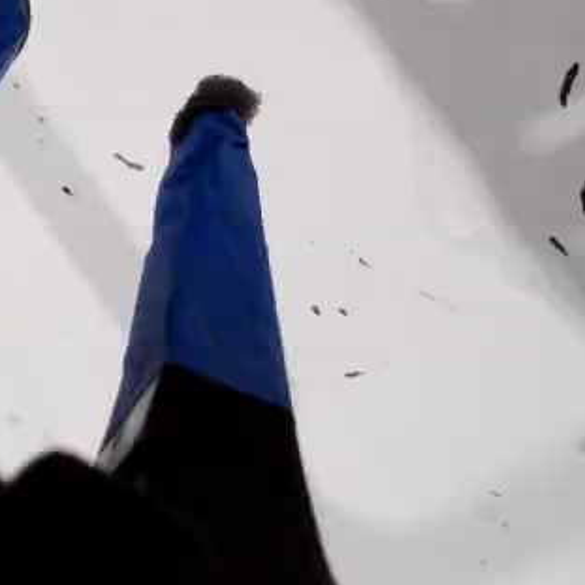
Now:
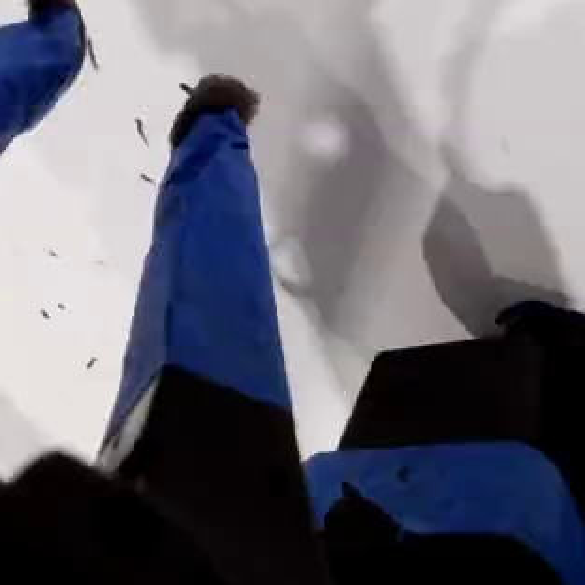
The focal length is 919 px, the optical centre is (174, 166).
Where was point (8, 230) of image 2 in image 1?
[346, 248]
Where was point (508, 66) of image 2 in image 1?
out of view
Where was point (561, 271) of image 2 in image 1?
out of view
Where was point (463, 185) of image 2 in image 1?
out of view
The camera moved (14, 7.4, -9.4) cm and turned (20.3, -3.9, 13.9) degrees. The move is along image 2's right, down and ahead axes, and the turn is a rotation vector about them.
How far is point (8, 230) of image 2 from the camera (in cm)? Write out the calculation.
In image 1: (346, 248)
Lens distortion: small
With the camera's turn undone = (346, 248) rotated by (-20.3, 3.9, -13.9) degrees = (490, 544)
Parallax in x = 490 − 8 = 482 px
Pixels from centre = 490 − 174 = 316 px
Depth = (focal length × move right − pixels from centre × move ahead) ÷ parallax = (919 × 14 − 316 × (-9.4)) ÷ 482 = (12866 − (-2970.4)) ÷ 482 = 15836.4 ÷ 482 = 32.9 cm
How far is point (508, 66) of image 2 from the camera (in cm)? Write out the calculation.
In image 1: out of view, so can't triangulate
Depth ≈ 24.2 cm
